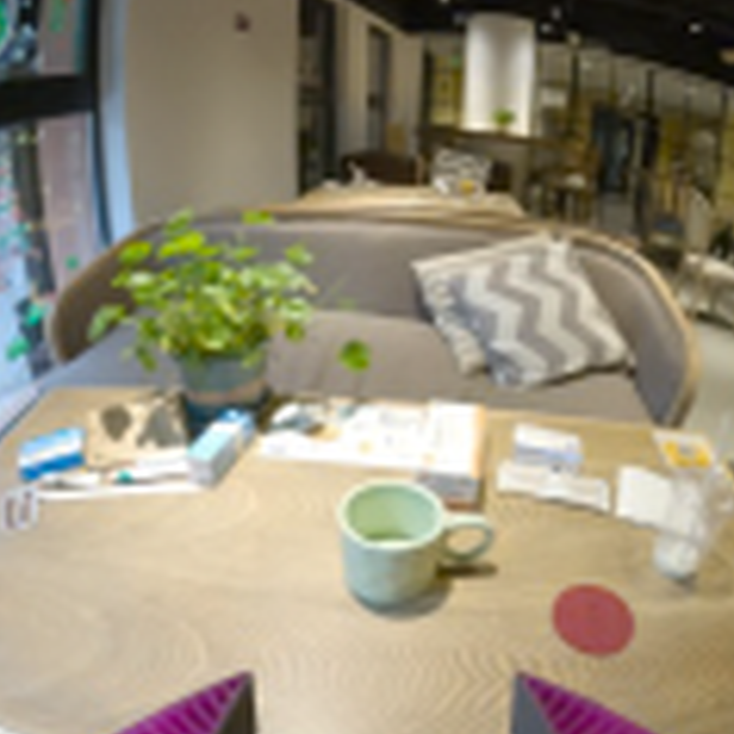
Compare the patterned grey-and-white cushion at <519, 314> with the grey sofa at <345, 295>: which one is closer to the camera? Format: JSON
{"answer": "patterned grey-and-white cushion"}

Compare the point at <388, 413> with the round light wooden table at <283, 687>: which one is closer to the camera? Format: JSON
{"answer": "round light wooden table at <283, 687>"}

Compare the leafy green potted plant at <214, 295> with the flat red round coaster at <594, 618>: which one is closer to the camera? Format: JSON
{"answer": "flat red round coaster"}

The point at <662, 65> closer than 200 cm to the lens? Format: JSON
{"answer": false}

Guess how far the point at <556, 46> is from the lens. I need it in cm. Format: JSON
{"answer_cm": 509.7}

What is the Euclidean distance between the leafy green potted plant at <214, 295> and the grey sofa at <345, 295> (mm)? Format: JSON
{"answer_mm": 1069}

